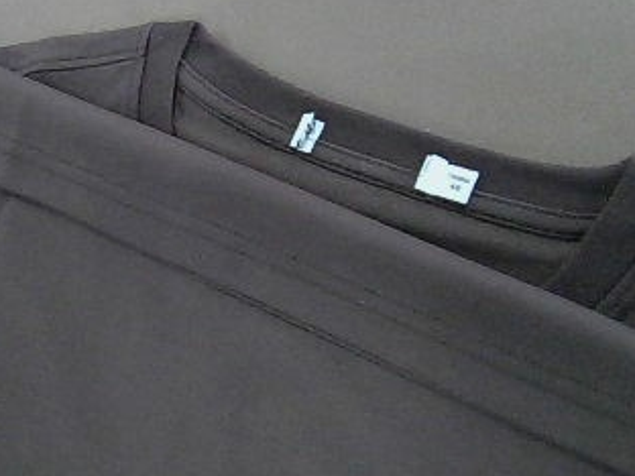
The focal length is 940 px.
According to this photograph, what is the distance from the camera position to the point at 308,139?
351mm

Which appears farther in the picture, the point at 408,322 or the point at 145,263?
the point at 145,263

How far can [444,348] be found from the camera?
0.331 metres

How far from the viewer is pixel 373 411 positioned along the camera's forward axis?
0.336 meters

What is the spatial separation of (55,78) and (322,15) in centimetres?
11.6

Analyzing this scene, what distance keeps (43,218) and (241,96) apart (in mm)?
99

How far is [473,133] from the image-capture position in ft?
1.098

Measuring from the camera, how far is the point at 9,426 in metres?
0.379

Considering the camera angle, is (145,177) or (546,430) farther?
(145,177)

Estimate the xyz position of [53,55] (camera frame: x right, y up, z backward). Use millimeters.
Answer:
(-110, 77, -386)

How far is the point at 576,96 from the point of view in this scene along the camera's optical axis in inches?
12.81

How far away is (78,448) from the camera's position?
0.368m

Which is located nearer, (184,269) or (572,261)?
(572,261)

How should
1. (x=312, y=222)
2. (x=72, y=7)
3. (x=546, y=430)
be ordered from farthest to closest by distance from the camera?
1. (x=72, y=7)
2. (x=312, y=222)
3. (x=546, y=430)

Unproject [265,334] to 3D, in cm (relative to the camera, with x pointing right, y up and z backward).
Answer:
(-1.9, -3.6, -34.9)

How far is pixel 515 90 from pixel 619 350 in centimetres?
9.2

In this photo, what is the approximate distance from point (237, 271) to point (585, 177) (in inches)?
4.93

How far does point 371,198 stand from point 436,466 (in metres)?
0.096

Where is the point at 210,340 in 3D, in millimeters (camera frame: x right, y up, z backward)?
(-41, -39, -356)

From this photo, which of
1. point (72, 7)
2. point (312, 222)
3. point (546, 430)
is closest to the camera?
point (546, 430)

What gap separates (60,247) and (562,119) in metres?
0.198

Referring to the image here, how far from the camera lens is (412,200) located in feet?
1.112

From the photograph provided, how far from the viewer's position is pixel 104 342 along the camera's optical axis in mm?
369
